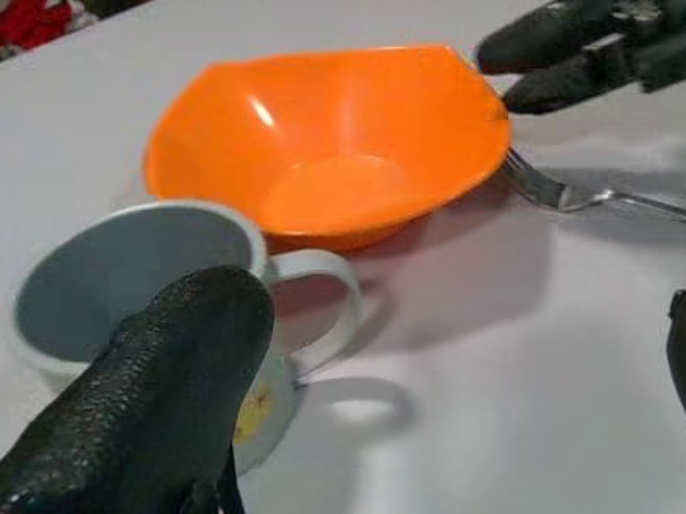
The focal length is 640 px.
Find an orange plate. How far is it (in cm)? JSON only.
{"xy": [334, 147], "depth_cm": 39.2}
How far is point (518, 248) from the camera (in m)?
0.33
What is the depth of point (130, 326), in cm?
7.4
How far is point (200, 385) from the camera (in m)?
0.07
